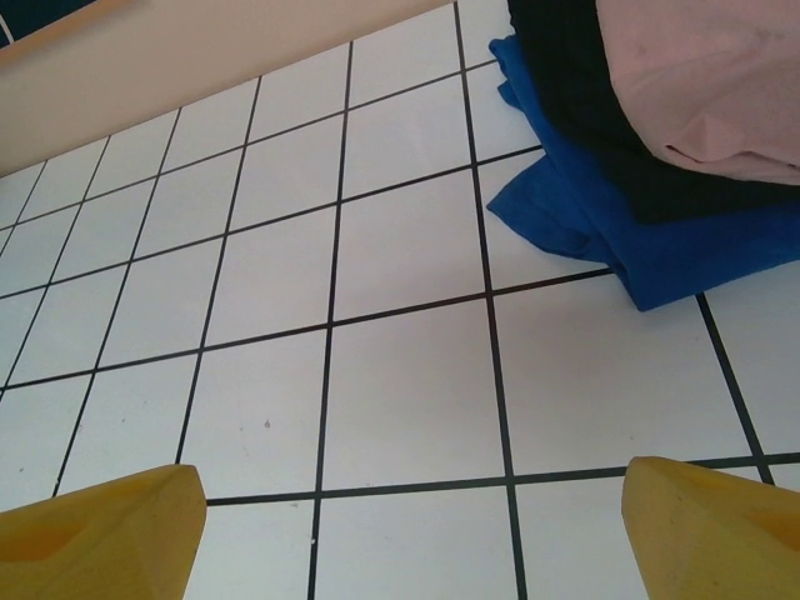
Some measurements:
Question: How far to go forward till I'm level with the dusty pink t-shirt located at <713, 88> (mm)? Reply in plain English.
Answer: Along the tool axis, the dusty pink t-shirt located at <713, 88> sits beyond the tool tip by 158 millimetres.

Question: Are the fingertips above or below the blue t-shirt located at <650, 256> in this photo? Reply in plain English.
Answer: The fingertips appear below the blue t-shirt located at <650, 256> in the photo.

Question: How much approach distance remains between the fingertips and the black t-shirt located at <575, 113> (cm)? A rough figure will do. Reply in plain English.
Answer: Measured along the approach axis, the fingertips are short of the black t-shirt located at <575, 113> by 22 centimetres.

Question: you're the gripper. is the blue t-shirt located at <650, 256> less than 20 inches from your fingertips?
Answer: yes

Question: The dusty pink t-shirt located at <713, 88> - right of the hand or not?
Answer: yes

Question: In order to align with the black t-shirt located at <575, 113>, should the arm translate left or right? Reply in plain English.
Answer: Relative to my fingers, the black t-shirt located at <575, 113> is on my right.

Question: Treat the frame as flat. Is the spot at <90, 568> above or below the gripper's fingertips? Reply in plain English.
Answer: In the frame, the spot at <90, 568> is below the gripper's fingertips.

